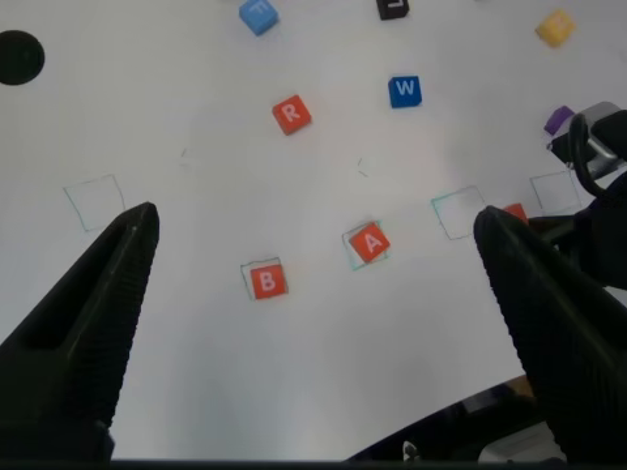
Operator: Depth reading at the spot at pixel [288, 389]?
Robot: approx. 41.9 centimeters
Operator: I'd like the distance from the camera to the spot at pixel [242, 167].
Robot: approx. 43.5 centimeters
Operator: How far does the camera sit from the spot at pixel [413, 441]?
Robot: approx. 44.6 centimeters
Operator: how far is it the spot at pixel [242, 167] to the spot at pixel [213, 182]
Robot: approx. 3.3 centimeters
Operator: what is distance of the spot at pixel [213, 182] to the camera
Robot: approx. 42.8 centimeters
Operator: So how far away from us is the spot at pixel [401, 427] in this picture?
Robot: approx. 43.7 centimeters
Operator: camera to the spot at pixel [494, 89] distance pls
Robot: approx. 50.0 centimeters
